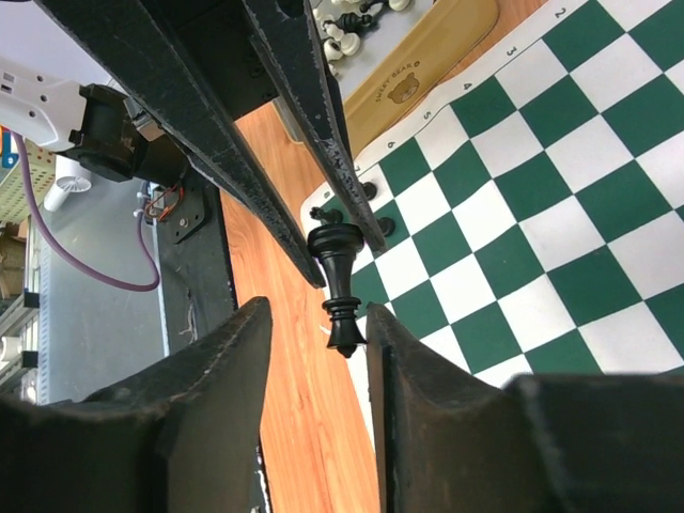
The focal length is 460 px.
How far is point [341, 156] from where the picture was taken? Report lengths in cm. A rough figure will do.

14 centimetres

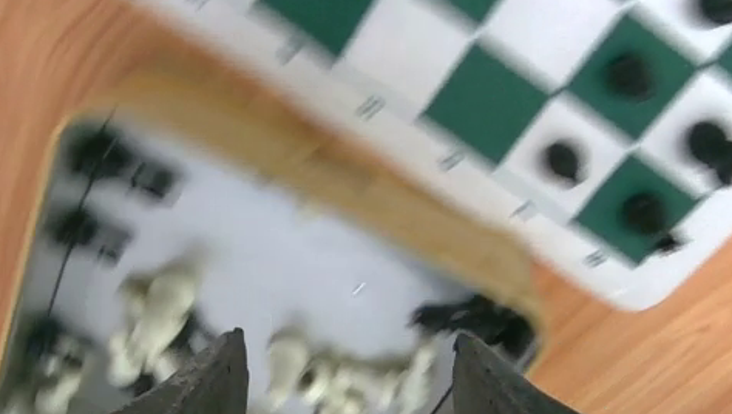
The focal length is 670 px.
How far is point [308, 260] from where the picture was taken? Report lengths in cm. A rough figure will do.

29 centimetres

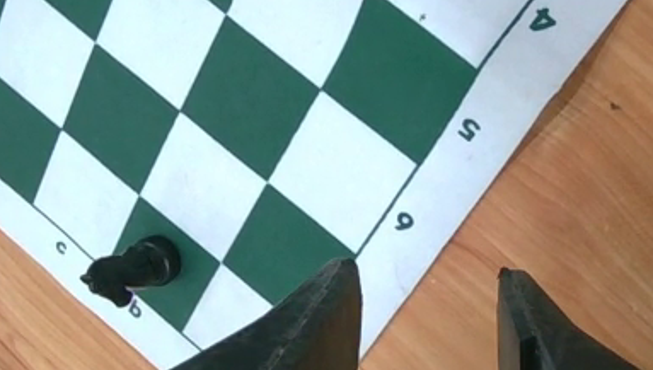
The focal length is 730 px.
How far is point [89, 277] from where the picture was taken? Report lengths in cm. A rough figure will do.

24 centimetres

